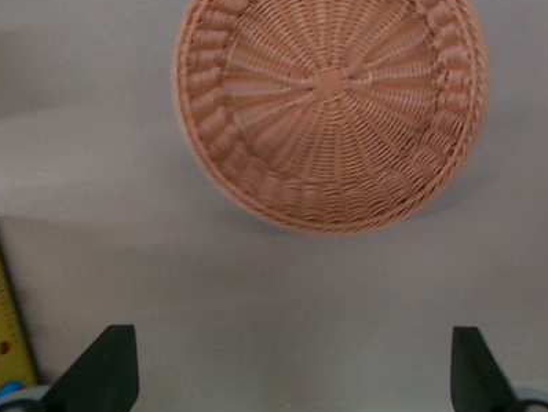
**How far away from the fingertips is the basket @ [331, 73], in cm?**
39.9 cm

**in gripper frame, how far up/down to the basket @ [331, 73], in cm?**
7.8 cm up

